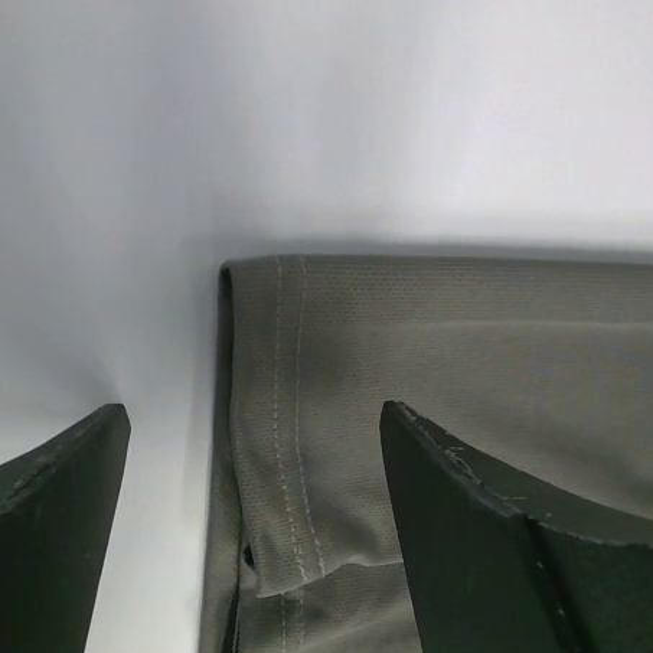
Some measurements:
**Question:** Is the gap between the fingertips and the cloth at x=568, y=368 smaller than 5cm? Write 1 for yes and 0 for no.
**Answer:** 0

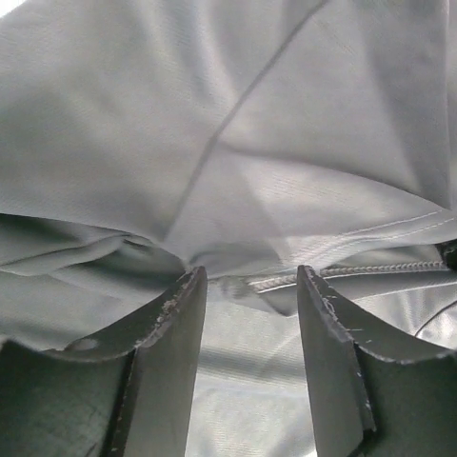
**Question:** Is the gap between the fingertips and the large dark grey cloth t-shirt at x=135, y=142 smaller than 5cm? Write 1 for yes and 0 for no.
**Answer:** 0

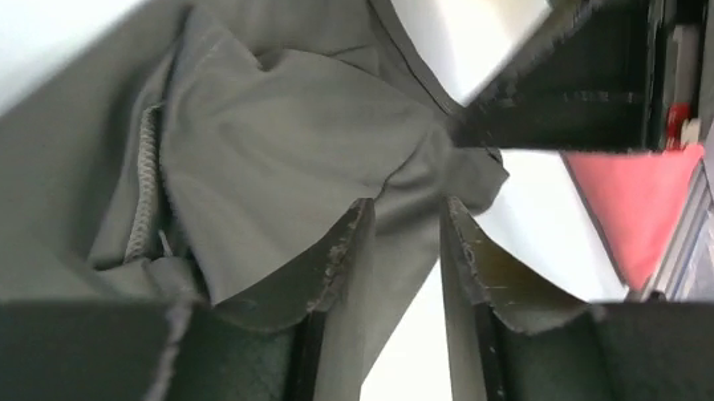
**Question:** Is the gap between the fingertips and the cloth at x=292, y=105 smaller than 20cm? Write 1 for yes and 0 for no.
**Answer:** 1

